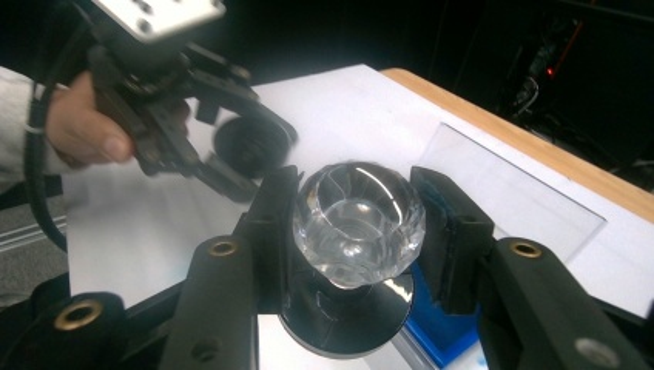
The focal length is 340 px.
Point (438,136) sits 29.4 centimeters from the camera.
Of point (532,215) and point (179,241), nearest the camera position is point (532,215).
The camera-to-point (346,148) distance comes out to 41.7 centimeters.
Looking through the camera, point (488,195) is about 27.2 centimeters away.
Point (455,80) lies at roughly 151.0 centimeters from the camera.
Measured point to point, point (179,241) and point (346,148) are 21.9 centimeters apart.
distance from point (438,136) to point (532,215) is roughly 9.7 centimeters
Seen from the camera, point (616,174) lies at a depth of 154.2 centimeters.
